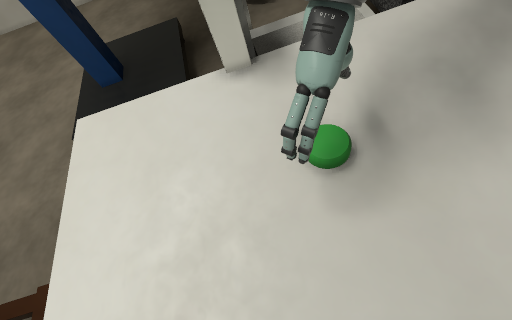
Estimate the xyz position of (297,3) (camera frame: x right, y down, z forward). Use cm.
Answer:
(29.8, -112.4, 189.6)

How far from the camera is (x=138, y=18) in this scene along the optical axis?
227.9 centimetres

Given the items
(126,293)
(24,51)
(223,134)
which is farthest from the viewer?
(24,51)

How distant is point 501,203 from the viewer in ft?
0.95

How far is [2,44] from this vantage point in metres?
2.60

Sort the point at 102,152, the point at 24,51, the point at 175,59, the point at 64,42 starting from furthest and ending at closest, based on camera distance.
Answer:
the point at 24,51
the point at 175,59
the point at 64,42
the point at 102,152

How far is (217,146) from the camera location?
41.3 cm

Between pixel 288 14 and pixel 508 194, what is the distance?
6.189 ft

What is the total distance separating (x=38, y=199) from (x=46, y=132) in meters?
0.53

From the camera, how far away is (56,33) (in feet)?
4.39

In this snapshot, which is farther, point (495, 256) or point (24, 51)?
point (24, 51)

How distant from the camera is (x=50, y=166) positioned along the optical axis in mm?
1596

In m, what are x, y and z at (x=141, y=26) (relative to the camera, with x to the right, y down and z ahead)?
(-0.955, -1.113, 2.201)

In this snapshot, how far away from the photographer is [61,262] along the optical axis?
1.210 feet

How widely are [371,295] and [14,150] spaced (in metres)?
2.27

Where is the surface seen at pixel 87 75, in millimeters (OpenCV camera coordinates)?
(-1118, -561, 1751)

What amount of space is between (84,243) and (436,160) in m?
0.49

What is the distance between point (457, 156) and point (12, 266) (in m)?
1.82

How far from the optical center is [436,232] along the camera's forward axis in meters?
0.29

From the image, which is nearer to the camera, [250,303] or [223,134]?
[250,303]

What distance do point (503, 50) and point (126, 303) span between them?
0.63 metres

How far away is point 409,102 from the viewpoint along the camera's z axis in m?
0.38
